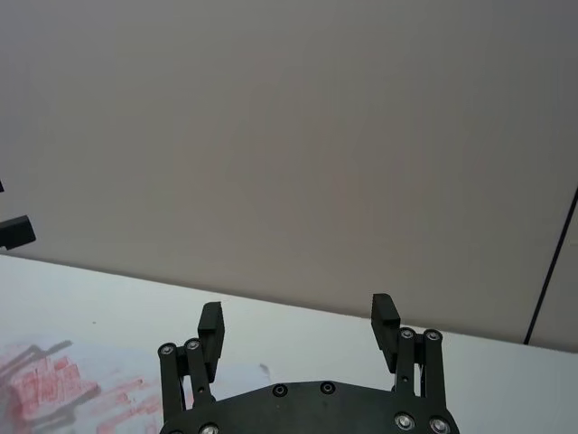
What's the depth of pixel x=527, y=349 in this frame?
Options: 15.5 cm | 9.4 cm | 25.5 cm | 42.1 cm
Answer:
42.1 cm
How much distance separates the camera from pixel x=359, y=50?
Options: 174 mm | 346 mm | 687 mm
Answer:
346 mm
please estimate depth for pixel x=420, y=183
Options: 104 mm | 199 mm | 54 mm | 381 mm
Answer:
381 mm
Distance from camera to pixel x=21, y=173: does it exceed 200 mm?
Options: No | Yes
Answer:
Yes
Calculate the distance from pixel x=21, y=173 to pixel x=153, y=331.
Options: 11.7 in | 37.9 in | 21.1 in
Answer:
11.7 in
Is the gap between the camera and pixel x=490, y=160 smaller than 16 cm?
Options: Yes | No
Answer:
No
